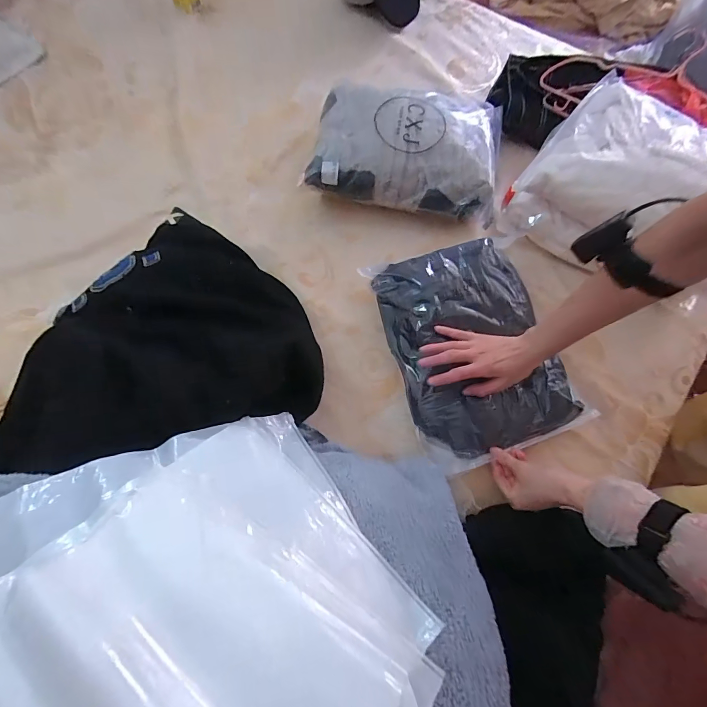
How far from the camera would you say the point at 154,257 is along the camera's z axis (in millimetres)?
593

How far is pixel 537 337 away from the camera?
21.31 inches

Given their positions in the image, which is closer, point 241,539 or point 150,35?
point 241,539

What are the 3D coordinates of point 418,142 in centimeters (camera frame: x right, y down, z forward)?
(12.0, -38.7, 68.2)

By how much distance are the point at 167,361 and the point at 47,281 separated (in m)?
0.360

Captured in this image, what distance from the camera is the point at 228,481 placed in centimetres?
42.1

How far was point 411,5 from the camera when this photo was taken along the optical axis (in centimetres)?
97.1

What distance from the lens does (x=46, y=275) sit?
0.684m

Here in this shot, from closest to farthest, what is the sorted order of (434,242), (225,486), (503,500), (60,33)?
1. (225,486)
2. (503,500)
3. (434,242)
4. (60,33)

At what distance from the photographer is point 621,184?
608mm

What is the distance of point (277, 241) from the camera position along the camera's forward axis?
726mm

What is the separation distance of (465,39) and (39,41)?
3.377ft

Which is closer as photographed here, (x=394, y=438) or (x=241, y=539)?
(x=241, y=539)

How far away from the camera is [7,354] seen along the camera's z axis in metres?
0.644

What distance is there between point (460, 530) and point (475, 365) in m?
0.222

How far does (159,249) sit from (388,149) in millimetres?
439

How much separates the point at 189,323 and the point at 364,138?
45.6 cm

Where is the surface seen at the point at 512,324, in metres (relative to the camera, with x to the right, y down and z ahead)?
(0.256, -0.047, 0.600)

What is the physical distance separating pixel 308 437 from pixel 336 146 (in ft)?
1.714

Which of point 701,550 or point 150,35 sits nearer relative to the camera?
point 701,550

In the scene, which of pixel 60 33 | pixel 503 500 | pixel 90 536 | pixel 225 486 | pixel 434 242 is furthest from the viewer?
pixel 60 33

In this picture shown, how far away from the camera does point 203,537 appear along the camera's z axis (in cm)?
36.7

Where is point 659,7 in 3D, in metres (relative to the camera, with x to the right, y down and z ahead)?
(0.868, -0.983, 1.057)
